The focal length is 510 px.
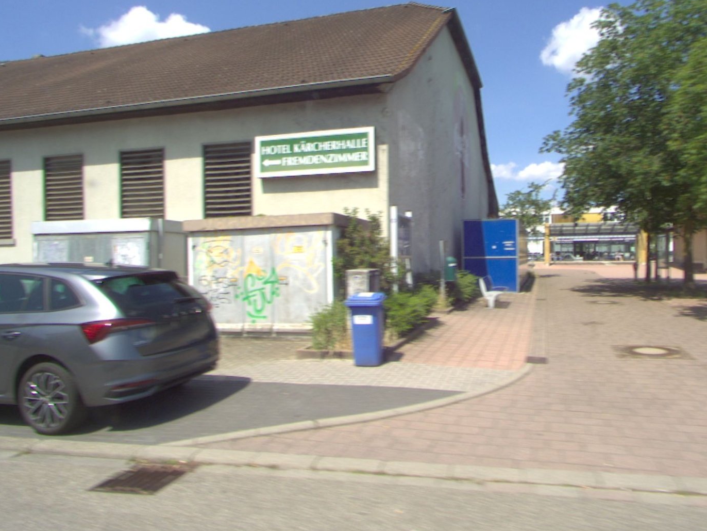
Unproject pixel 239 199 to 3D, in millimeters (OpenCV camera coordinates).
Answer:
(-2644, -1480, 12183)

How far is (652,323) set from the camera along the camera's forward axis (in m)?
10.2

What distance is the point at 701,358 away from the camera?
6790 mm

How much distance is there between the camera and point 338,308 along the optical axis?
25.1 feet

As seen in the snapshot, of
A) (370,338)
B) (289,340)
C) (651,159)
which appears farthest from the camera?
(651,159)

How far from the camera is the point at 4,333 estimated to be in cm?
491

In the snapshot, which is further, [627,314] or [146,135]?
[146,135]

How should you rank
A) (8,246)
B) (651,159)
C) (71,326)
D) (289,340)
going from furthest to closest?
(8,246) → (651,159) → (289,340) → (71,326)

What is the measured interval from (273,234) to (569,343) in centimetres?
555

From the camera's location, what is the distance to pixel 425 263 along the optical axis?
553 inches

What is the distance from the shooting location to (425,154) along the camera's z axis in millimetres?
14057

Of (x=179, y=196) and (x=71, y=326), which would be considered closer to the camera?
(x=71, y=326)

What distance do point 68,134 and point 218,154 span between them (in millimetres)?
4476

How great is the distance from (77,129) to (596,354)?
43.9 ft

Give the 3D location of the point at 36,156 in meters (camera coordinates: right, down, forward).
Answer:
(-8.36, -2.78, 14.31)

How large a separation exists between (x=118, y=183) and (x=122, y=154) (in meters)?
0.71

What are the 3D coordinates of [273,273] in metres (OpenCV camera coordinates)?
(-1.43, 0.15, 9.33)

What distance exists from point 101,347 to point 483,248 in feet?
49.0

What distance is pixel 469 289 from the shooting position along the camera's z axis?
46.4 feet

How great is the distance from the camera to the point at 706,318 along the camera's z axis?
35.2 feet

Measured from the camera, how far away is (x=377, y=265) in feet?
30.1

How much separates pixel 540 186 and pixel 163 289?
89.6ft
